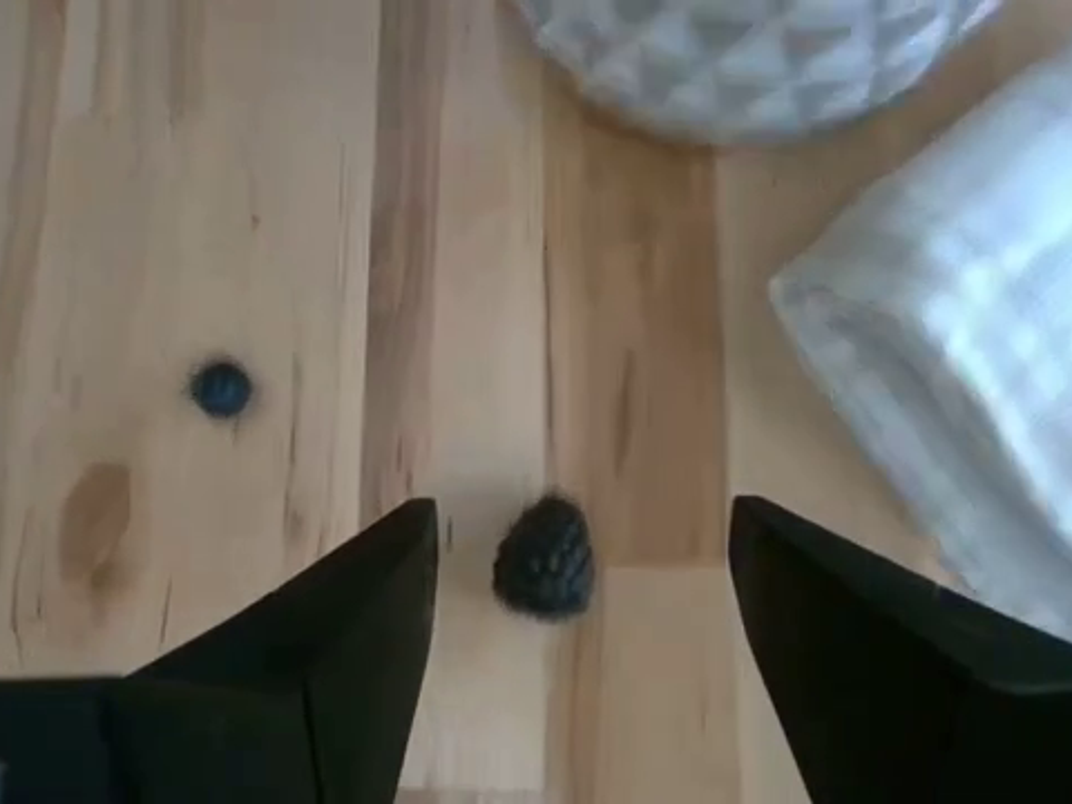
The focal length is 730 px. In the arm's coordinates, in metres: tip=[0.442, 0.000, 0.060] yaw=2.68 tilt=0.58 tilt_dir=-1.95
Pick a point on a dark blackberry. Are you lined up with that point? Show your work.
Dark blackberry: at (546, 557)
Going straight down, the gripper lands at: (587, 538)
Offset right in the picture ≈ -0.009 m
Offset up in the picture ≈ -0.003 m
Picture right, in the arm's axes = (cos(yaw), sin(yaw)) = (cos(2.68), sin(2.68)) = (-0.895, 0.445)
Picture up, in the arm's axes = (-sin(yaw), cos(yaw)) = (-0.445, -0.895)
Move = offset right * picture right + offset up * picture up = -0.009 * (-0.895, 0.445) + (-0.003) * (-0.445, -0.895) = (0.009, -0.001) m
New position = tip + move = (0.442, 0.000) + (0.009, -0.001) = (0.451, -0.001) m
Distance to move = sqrt(0.009^2 + (-0.001)^2) = 0.009 m
Lined up (within 0.02 m)? 0.009 < 0.02, so yes
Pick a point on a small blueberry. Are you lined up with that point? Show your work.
Small blueberry: at (217, 389)
Going straight down, the gripper lands at: (587, 538)
Offset right in the picture ≈ -0.087 m
Offset up in the picture ≈ 0.035 m
Picture right, in the arm's axes = (cos(yaw), sin(yaw)) = (cos(2.68), sin(2.68)) = (-0.895, 0.445)
Picture up, in the arm's axes = (-sin(yaw), cos(yaw)) = (-0.445, -0.895)
Move = offset right * picture right + offset up * picture up = -0.087 * (-0.895, 0.445) + 0.035 * (-0.445, -0.895) = (0.062, -0.070) m
New position = tip + move = (0.442, 0.000) + (0.062, -0.070) = (0.504, -0.070) m
Distance to move = sqrt(0.062^2 + (-0.070)^2) = 0.094 m
Lined up (within 0.02 m)? 0.094 >= 0.02, so no
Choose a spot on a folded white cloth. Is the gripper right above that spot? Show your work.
Folded white cloth: at (1048, 356)
Going straight down, the gripper lands at: (587, 538)
Offset right in the picture ≈ 0.096 m
Offset up in the picture ≈ 0.036 m
Picture right, in the arm's axes = (cos(yaw), sin(yaw)) = (cos(2.68), sin(2.68)) = (-0.895, 0.445)
Picture up, in the arm's axes = (-sin(yaw), cos(yaw)) = (-0.445, -0.895)
Move = offset right * picture right + offset up * picture up = 0.096 * (-0.895, 0.445) + 0.036 * (-0.445, -0.895) = (-0.102, 0.011) m
New position = tip + move = (0.442, 0.000) + (-0.102, 0.011) = (0.340, 0.011) m
Distance to move = sqrt((-0.102)^2 + 0.011^2) = 0.103 m
Lined up (within 0.02 m)? 0.103 >= 0.02, so no
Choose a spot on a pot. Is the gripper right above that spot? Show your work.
Pot: at (747, 54)
Going straight down, the gripper lands at: (587, 538)
Offset right in the picture ≈ 0.033 m
Offset up in the picture ≈ 0.093 m
Picture right, in the arm's axes = (cos(yaw), sin(yaw)) = (cos(2.68), sin(2.68)) = (-0.895, 0.445)
Picture up, in the arm's axes = (-sin(yaw), cos(yaw)) = (-0.445, -0.895)
Move = offset right * picture right + offset up * picture up = 0.033 * (-0.895, 0.445) + 0.093 * (-0.445, -0.895) = (-0.071, -0.069) m
New position = tip + move = (0.442, 0.000) + (-0.071, -0.069) = (0.371, -0.069) m
Distance to move = sqrt((-0.071)^2 + (-0.069)^2) = 0.099 m
Lined up (within 0.02 m)? 0.099 >= 0.02, so no
